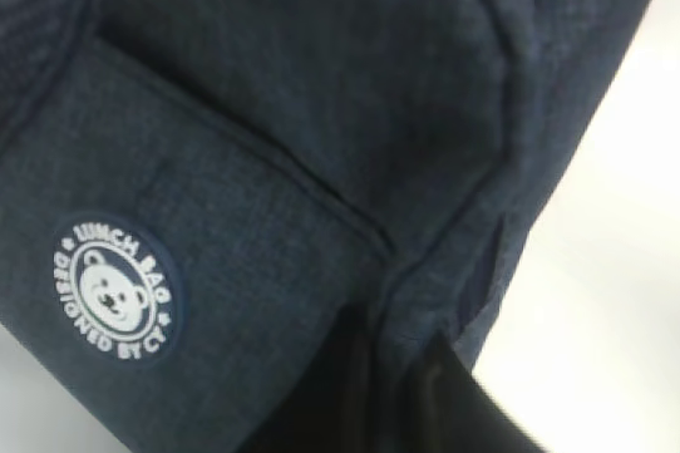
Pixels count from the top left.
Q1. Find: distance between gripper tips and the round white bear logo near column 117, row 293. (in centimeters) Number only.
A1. 6

